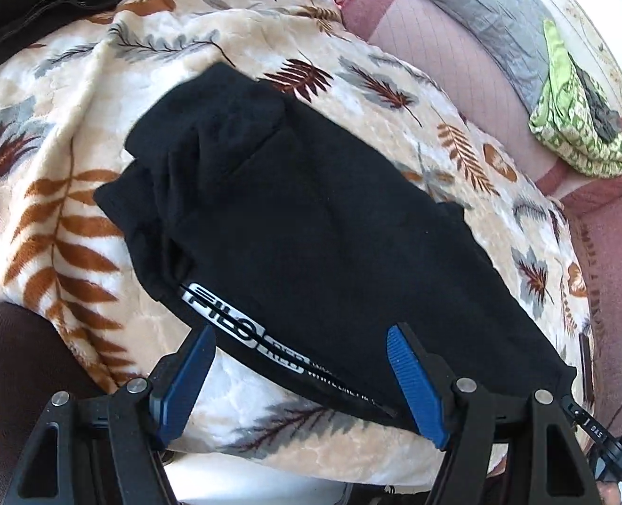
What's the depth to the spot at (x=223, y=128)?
Looking through the camera, the spot at (x=223, y=128) is about 15.3 centimeters away.
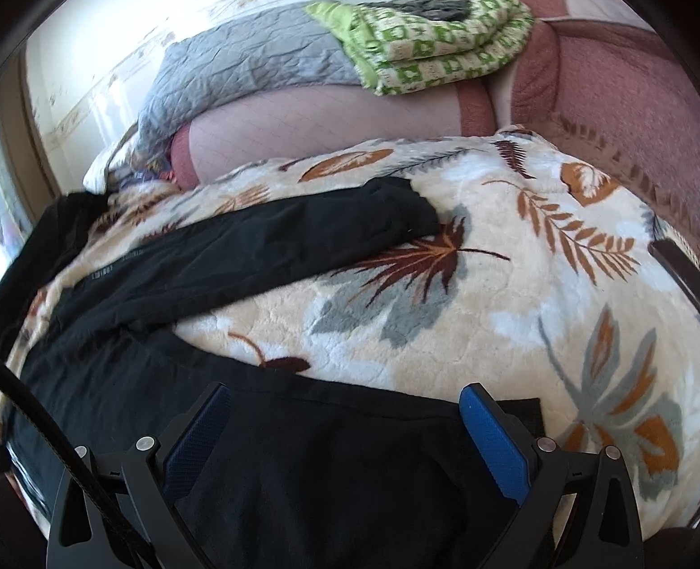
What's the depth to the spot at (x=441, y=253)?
Looking through the camera, the spot at (x=441, y=253) is about 20.1 centimeters away.
